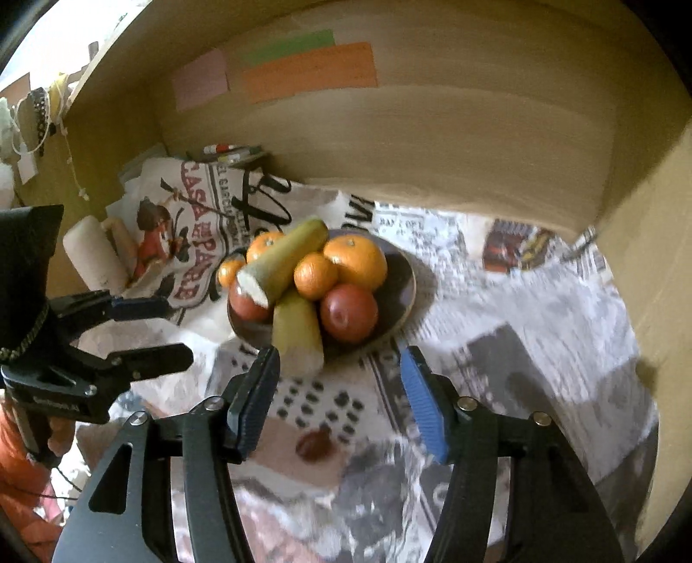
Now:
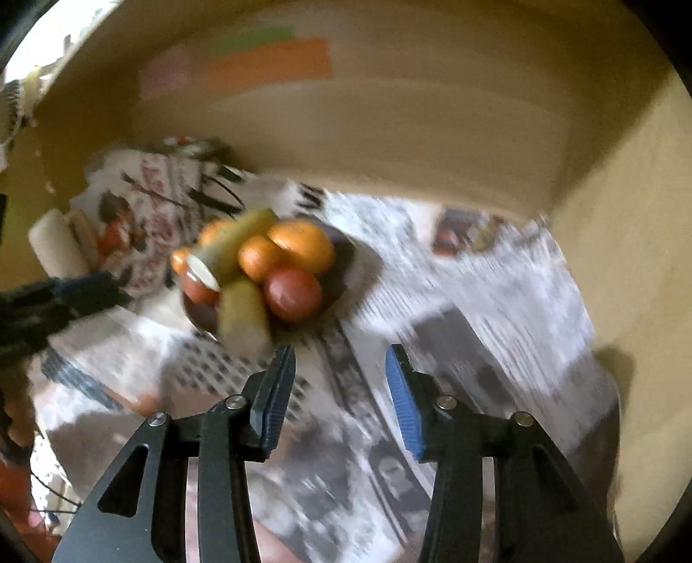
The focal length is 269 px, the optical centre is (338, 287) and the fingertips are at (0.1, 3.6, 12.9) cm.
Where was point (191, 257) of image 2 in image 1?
[240, 271]
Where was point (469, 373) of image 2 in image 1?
[520, 393]
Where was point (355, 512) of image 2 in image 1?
[405, 535]
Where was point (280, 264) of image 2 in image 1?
[333, 280]
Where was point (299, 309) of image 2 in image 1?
[354, 327]
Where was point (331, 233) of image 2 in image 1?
[383, 247]
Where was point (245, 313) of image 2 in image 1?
[298, 331]
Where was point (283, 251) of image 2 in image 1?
[335, 265]
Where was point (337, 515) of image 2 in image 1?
[386, 539]
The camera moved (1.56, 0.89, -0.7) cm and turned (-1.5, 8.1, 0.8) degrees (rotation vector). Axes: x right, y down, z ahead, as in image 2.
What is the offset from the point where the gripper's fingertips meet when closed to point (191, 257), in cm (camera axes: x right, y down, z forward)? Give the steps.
Match in image 1: (240, 271)
Lens distortion: too large to triangulate
Estimated depth ~ 19.5 cm
Right of the camera ~ -12.0 cm
Down from the camera ~ -2.4 cm
From the fingertips = (right, down, depth) - fingertips = (-12.0, -2.4, 19.5) - (0.1, 3.6, 12.9) = (-12.1, -6.0, 6.6) cm
Is that point where the fingertips would close? no
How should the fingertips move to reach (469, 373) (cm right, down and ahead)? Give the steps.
Match in image 1: (520, 393)
Lens distortion: too large to triangulate
Estimated depth ~ 19.7 cm
Right of the camera ~ 10.9 cm
Down from the camera ~ 7.2 cm
From the fingertips = (right, down, depth) - fingertips = (10.9, 7.2, 19.7) - (0.1, 3.6, 12.9) = (10.8, 3.6, 6.8) cm
Is that point where the fingertips would close? no
